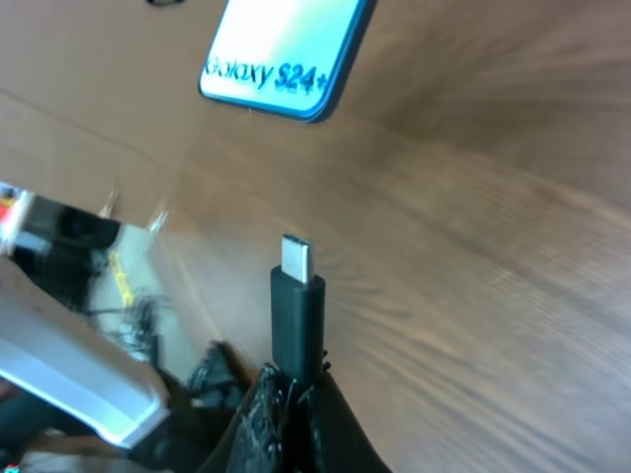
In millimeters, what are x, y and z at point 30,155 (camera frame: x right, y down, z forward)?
(-497, -141, 728)

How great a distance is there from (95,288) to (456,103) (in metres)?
3.312

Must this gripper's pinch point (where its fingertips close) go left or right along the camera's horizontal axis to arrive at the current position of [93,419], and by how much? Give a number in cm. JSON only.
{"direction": "left", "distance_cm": 18.2}

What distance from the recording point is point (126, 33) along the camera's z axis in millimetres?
734

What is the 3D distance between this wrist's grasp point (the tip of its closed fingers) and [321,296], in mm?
26

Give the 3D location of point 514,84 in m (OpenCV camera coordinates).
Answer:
(0.188, -0.143, 0.403)

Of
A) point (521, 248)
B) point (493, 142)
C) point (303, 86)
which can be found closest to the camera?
point (303, 86)

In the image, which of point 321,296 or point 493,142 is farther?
point 493,142

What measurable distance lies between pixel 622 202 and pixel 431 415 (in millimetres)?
225

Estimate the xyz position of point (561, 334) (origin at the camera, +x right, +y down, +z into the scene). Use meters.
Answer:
(0.182, 0.072, 0.317)

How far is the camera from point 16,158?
0.720 m

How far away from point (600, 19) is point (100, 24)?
0.719 m

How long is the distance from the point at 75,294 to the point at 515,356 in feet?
11.114

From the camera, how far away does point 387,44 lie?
0.550 metres

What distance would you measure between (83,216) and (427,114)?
3.158 meters

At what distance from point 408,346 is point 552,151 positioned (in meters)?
0.212

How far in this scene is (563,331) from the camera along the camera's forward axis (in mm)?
317

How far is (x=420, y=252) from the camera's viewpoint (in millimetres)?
425

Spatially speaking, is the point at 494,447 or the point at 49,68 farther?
the point at 49,68

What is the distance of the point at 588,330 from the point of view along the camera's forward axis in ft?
1.004

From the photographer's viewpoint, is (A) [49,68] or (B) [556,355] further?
(A) [49,68]

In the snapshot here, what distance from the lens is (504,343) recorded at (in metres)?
0.344

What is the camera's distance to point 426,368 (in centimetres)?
38.5

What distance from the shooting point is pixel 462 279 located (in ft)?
1.262

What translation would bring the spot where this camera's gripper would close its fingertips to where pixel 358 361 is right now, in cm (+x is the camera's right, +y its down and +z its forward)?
(4.6, 9.5, 34.5)

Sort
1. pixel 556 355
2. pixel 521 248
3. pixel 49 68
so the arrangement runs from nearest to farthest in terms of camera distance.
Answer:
pixel 556 355 < pixel 521 248 < pixel 49 68

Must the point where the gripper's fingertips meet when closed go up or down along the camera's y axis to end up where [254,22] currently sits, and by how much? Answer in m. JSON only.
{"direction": "up", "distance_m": 0.120}
